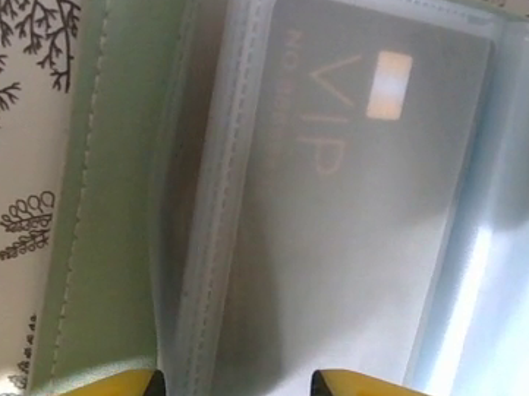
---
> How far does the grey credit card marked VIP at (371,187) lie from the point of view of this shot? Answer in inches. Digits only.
4.2
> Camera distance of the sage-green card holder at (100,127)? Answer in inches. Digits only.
3.6
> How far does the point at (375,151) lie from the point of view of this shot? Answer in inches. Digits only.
4.1
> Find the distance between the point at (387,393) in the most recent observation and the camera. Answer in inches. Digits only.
3.2
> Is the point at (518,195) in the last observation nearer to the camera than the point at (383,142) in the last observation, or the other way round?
point at (383,142) in the last observation
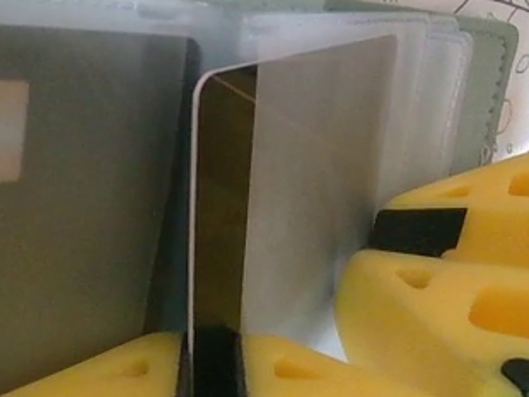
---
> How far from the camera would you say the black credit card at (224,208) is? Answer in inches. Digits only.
3.5
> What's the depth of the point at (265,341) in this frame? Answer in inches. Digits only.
3.5
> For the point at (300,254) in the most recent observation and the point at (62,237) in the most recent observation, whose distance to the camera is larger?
point at (300,254) in the most recent observation
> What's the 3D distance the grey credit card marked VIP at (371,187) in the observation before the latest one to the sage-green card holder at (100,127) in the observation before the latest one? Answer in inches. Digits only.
2.0
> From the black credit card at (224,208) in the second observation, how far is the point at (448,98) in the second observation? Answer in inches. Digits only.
2.6
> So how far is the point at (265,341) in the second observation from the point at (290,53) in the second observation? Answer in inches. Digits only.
1.5
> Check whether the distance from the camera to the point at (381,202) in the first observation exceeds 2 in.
Yep
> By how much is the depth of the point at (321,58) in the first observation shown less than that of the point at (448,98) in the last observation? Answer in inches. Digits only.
1.7
